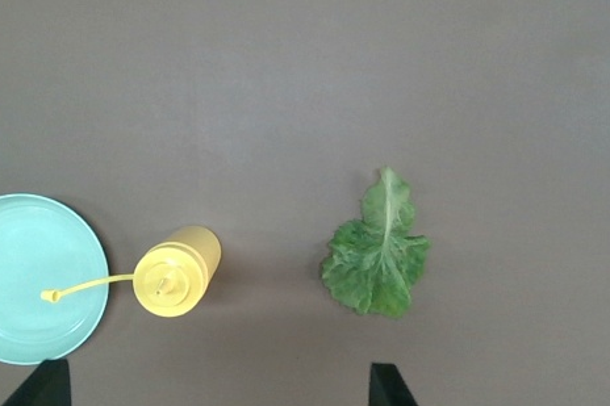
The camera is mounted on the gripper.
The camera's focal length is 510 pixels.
Gripper tips nearest to the yellow squeeze bottle @ (174, 271) or the green lettuce leaf @ (374, 267)? Of the yellow squeeze bottle @ (174, 271) and the green lettuce leaf @ (374, 267), the fingers are closer to the yellow squeeze bottle.
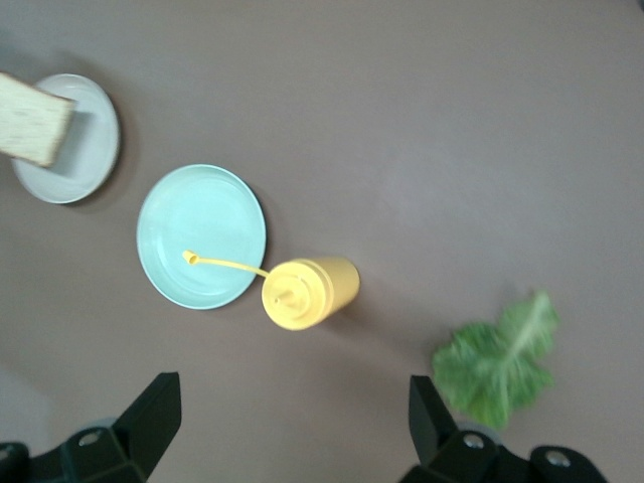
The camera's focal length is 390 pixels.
Gripper tips nearest to the green lettuce leaf @ (488, 376) or the mint-green plate @ (202, 210)? Of the green lettuce leaf @ (488, 376) and the mint-green plate @ (202, 210), the fingers are closer to the green lettuce leaf.
